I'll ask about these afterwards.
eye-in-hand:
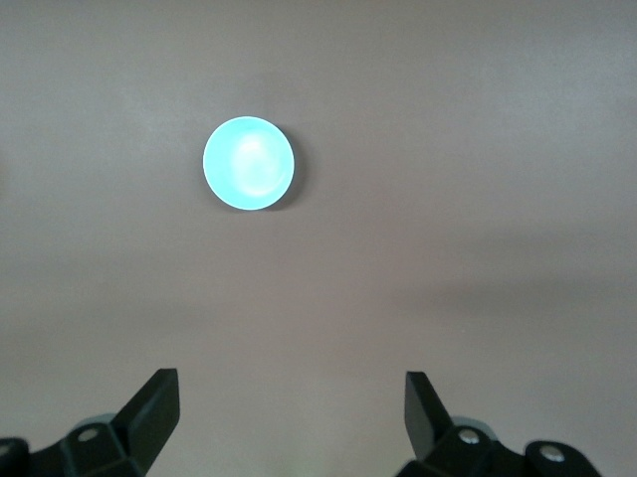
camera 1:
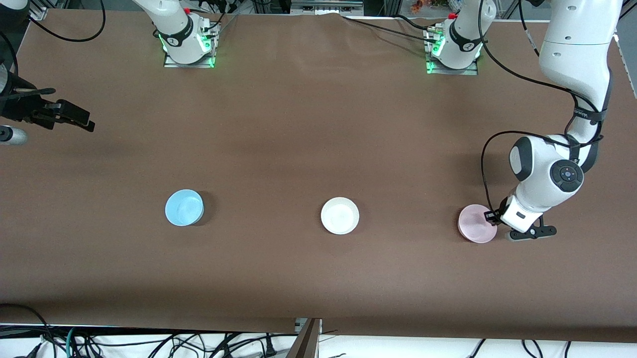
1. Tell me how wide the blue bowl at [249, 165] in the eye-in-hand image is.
about 12.1 cm
